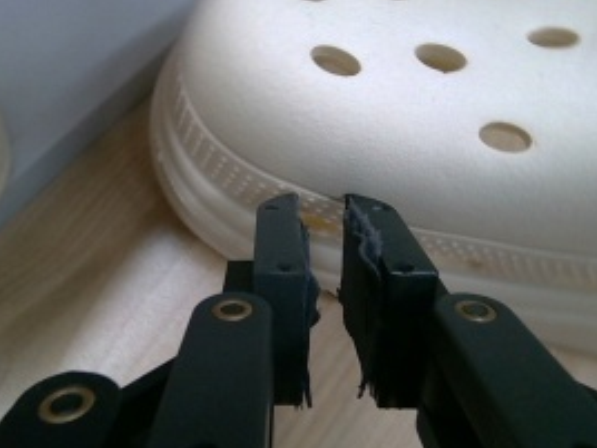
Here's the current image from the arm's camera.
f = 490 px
distance camera point (226, 219)
I need it in m. -> roughly 0.118 meters
Point (261, 375) vs point (446, 226), which is nearer the lens? -> point (261, 375)
depth check: point (546, 288) vs point (121, 76), which is farther -> point (121, 76)
Can you tell me whether point (134, 96) or point (301, 206) is closer to the camera? -> point (301, 206)
Distance from point (301, 206) to point (226, 219) in m? -> roughly 0.021 meters
Distance from point (546, 288) to point (446, 226) in m? -> roughly 0.028 meters
